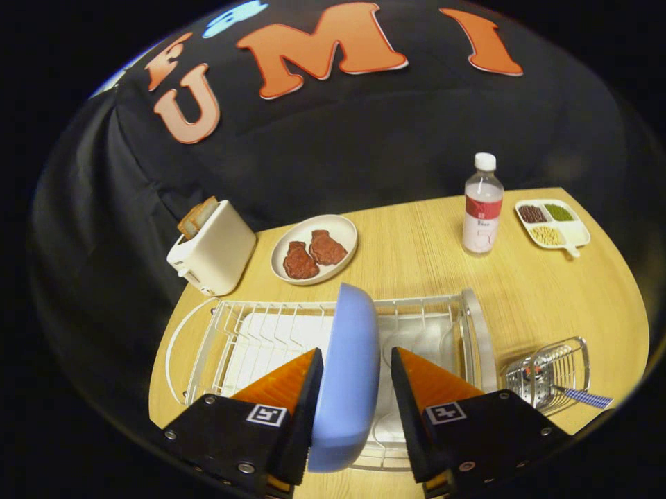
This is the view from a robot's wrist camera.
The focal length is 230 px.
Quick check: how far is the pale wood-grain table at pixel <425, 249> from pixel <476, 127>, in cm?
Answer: Around 37.0 centimeters
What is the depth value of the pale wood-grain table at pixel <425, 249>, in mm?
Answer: Around 385 millimeters
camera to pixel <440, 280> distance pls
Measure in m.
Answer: Around 0.327 meters
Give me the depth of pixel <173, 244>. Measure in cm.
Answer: Around 75.6 centimeters
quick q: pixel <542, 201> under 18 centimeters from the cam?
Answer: No
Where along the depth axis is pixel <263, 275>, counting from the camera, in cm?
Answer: Around 48.2 centimeters
